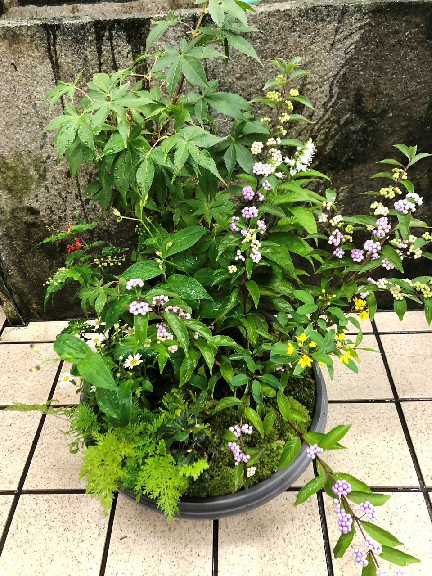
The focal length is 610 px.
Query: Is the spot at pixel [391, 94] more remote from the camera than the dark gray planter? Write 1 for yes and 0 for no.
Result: 1
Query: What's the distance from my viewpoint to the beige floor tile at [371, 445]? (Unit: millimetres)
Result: It's 629 millimetres away.
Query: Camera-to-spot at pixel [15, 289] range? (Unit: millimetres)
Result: It's about 747 millimetres away.
